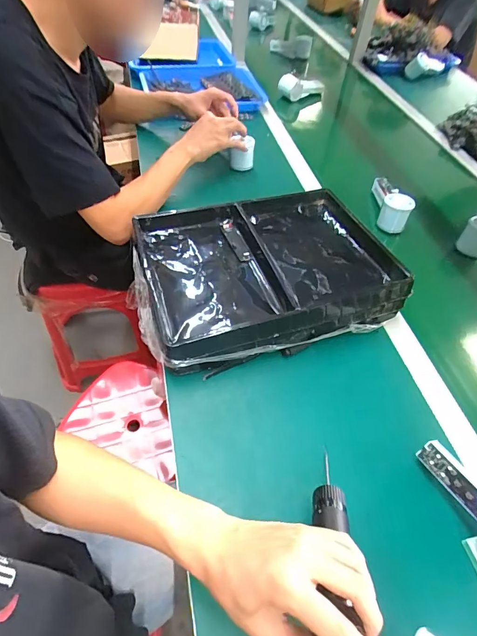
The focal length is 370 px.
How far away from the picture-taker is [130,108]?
36.41 inches

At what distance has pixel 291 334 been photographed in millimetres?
521

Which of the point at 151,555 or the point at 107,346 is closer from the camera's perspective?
the point at 151,555

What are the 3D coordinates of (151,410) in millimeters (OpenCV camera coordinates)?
(-184, 197, 790)

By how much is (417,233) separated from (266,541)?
666mm

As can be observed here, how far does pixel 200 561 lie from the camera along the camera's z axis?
304 mm

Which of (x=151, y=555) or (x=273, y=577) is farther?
(x=151, y=555)

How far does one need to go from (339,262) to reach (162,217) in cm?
30.2

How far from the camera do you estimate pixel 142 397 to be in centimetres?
80.6

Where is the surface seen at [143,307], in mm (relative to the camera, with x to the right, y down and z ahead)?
(-166, -18, 655)

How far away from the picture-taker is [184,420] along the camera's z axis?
471 mm

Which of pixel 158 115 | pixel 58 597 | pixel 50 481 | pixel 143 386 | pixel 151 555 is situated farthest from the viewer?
pixel 158 115

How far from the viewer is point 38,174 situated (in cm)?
60.6

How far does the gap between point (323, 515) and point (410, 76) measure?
1535 mm

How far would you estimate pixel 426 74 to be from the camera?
133.1cm

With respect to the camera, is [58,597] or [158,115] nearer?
[58,597]

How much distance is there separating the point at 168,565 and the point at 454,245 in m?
0.751

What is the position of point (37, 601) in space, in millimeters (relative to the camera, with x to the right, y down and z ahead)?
(-147, 208, 273)

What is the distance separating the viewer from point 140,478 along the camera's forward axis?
0.361 m

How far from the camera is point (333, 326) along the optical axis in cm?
54.0

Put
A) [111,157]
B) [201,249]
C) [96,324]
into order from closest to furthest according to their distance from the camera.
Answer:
[201,249] < [111,157] < [96,324]

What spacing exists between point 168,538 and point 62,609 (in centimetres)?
10.1

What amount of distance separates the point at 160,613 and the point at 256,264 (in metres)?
0.516
